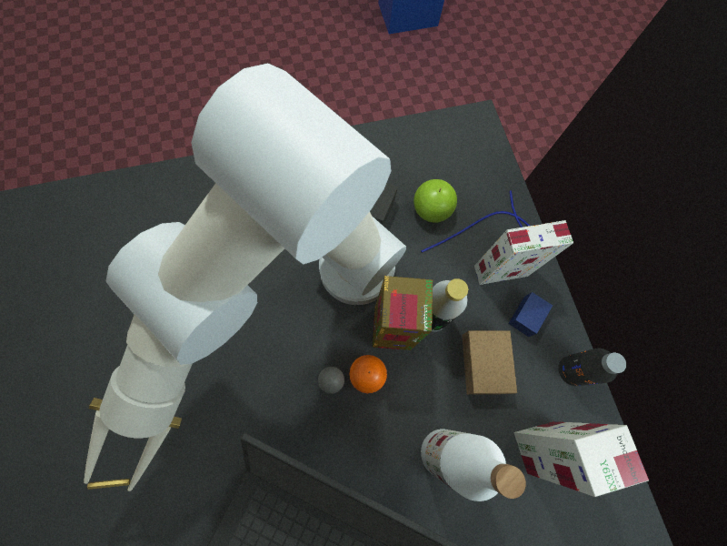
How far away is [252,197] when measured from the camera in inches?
12.06

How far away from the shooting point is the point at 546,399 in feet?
2.454

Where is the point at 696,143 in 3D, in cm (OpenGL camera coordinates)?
(62.7, 24.4, -80.9)

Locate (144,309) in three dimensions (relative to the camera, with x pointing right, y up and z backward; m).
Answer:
(-0.217, -0.036, -0.426)

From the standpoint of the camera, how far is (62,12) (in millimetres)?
2010

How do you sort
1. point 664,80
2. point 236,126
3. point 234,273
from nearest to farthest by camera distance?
1. point 236,126
2. point 234,273
3. point 664,80

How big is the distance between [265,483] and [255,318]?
27.0 cm

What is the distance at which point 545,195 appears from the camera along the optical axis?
1333 millimetres

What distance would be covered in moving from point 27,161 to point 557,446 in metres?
2.141

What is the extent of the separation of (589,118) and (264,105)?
103.4cm

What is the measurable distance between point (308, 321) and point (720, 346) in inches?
32.10

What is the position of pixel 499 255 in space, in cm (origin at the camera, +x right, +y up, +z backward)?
(22.0, 2.9, -69.6)

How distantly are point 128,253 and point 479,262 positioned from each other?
1.882 ft

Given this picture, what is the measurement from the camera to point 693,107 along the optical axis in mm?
799

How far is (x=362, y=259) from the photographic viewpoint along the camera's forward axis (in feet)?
1.949

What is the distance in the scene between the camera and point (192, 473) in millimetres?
688

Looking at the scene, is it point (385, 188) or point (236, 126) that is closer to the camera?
point (236, 126)

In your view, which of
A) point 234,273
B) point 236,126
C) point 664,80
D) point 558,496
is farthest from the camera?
point 664,80

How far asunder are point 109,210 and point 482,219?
0.717 m

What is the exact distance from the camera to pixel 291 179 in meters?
0.289

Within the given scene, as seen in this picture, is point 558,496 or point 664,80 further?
point 664,80

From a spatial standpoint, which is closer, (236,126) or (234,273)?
(236,126)

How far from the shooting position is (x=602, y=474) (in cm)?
52.6
